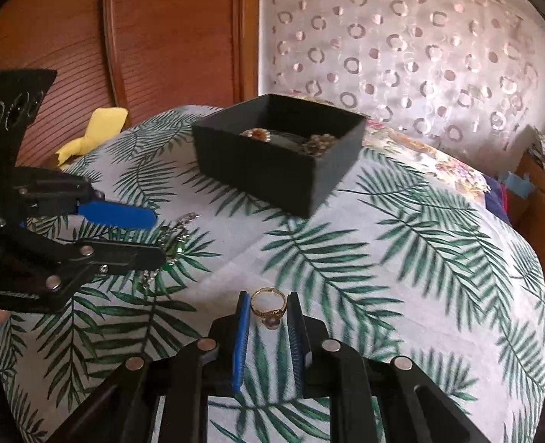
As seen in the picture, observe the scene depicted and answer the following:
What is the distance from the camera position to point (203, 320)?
0.126 meters

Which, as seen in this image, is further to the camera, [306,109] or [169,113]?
[169,113]

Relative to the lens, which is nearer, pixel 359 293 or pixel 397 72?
pixel 359 293

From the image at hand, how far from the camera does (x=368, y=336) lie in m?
0.119

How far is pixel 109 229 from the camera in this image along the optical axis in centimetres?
17.9

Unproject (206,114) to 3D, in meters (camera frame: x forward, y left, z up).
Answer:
(0.373, 0.114, 0.189)

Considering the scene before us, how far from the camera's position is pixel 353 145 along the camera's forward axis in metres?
0.205

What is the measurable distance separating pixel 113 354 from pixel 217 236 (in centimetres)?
11.4

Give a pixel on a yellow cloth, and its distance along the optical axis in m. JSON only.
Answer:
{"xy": [97, 130], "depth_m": 0.474}

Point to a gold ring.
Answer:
(269, 307)

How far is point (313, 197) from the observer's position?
170mm

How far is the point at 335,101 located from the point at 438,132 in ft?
3.051

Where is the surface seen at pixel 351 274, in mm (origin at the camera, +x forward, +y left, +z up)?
(150, -54, -35)

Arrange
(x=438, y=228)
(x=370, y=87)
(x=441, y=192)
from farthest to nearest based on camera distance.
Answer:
(x=370, y=87) > (x=441, y=192) > (x=438, y=228)

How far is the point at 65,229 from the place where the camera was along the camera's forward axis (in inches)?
7.06

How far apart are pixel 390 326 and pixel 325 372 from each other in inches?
3.15

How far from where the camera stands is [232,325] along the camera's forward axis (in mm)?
88

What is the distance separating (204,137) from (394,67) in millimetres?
1914

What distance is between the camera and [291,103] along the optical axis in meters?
0.256

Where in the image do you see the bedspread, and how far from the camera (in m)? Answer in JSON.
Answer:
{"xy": [404, 290], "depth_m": 0.140}
